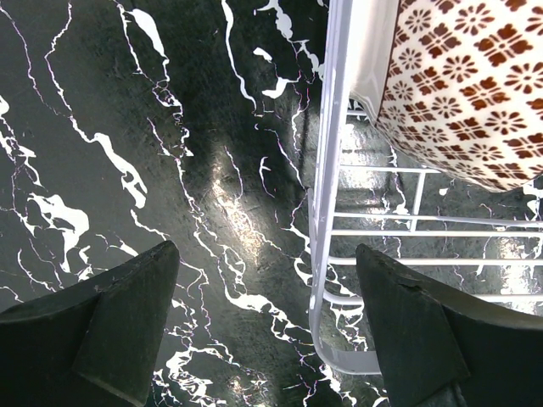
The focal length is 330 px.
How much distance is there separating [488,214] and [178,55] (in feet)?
0.76

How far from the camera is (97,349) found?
0.08m

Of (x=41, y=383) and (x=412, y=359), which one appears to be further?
(x=412, y=359)

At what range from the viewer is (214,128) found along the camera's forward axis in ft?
0.67

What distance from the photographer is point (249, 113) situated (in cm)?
20.1

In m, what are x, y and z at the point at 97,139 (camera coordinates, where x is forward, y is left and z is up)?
(0.201, 0.107, 0.041)

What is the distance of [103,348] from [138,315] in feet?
0.07

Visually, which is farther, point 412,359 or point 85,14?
point 85,14

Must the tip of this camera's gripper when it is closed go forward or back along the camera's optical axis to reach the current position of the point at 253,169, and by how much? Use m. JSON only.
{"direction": "forward", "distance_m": 0.064}

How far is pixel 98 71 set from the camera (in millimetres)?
188

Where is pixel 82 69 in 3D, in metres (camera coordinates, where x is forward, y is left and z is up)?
(0.187, 0.108, 0.078)

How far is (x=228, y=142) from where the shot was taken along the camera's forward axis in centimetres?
20.6

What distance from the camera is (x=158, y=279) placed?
0.12m

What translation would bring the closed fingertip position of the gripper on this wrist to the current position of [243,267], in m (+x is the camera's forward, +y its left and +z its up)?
(0.088, 0.019, -0.024)

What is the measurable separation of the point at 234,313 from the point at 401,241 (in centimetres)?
13.5

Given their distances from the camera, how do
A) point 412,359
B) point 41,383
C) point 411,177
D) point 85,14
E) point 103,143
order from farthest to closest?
point 411,177
point 103,143
point 85,14
point 412,359
point 41,383

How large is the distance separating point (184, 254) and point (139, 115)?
0.316ft

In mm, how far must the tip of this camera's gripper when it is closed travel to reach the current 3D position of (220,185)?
81

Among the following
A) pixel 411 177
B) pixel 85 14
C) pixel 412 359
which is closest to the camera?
pixel 412 359

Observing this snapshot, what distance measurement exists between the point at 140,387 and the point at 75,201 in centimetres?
15.0

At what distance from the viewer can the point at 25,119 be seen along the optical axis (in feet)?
0.64

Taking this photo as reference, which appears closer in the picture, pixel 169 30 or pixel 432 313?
pixel 432 313

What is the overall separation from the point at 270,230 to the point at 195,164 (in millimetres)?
66

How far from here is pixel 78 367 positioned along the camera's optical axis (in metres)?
0.07

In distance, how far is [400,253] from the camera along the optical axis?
24.2 centimetres

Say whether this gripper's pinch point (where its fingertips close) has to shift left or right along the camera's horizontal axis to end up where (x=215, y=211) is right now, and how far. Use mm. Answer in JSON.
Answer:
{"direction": "left", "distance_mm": 37}

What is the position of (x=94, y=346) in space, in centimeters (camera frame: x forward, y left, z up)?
(7.8, 4.3, -3.3)
